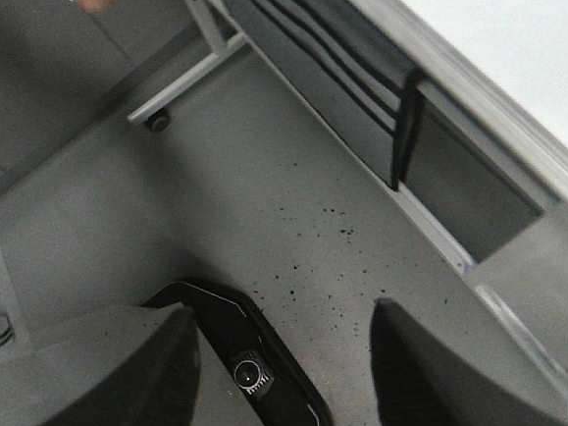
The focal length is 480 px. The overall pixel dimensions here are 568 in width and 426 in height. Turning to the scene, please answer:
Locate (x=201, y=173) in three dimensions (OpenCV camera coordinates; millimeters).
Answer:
(-197, -95, 1147)

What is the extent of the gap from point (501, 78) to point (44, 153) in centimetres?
118.0

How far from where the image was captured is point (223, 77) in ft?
3.95

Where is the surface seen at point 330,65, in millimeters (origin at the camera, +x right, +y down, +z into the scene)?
(49, -156, 508)

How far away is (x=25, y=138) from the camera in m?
1.12

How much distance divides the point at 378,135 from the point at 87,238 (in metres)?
0.86

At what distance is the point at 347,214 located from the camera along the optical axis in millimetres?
1064

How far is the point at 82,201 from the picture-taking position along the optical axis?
1182 mm

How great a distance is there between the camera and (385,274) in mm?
1019

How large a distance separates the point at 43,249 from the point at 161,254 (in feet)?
0.98

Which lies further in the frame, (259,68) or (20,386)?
(259,68)

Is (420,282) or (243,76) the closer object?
(420,282)

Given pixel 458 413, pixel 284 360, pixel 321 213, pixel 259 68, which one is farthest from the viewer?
pixel 259 68

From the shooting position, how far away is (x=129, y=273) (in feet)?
3.64

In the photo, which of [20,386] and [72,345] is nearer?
[20,386]

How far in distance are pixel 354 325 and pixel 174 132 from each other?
63.1cm

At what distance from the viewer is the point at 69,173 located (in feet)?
3.97

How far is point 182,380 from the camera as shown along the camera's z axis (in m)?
0.10

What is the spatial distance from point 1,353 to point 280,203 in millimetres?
666

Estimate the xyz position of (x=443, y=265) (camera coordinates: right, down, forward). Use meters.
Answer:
(0.334, 0.110, 1.007)

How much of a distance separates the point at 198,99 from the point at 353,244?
20.93 inches

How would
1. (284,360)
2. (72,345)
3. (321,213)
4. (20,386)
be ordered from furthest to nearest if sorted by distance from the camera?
(321,213)
(284,360)
(72,345)
(20,386)

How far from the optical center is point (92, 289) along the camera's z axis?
1.11m
